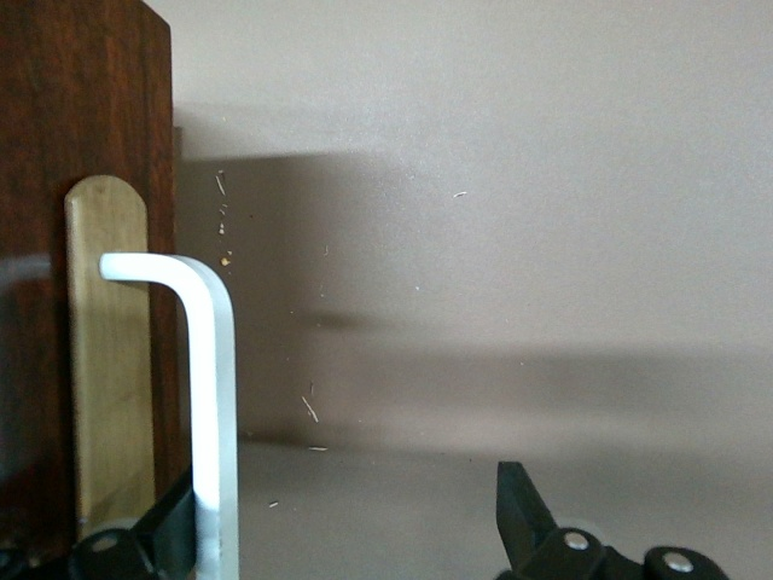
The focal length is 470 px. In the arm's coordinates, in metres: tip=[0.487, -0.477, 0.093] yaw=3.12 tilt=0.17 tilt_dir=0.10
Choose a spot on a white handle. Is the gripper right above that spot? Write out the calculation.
White handle: at (211, 400)
Where the gripper would land: (403, 385)
Offset right in the picture ~ -0.030 m
Offset up in the picture ~ 0.038 m, after correcting for the viewing angle (in raw pixels, the point is below the landing spot)
Picture right, in the arm's axes = (cos(yaw), sin(yaw)) = (cos(3.12), sin(3.12)) = (-1.000, 0.022)
Picture up, in the arm's axes = (-sin(yaw), cos(yaw)) = (-0.022, -1.000)
Move = offset right * picture right + offset up * picture up = -0.030 * (-1.000, 0.022) + 0.038 * (-0.022, -1.000) = (0.029, -0.039) m
Goal = tip + move = (0.487, -0.477) + (0.029, -0.039) = (0.516, -0.516) m
Length of the move = sqrt(0.029**2 + (-0.039)**2) = 0.049 m
Lined up (within 0.02 m)? 0.049 >= 0.02, so no
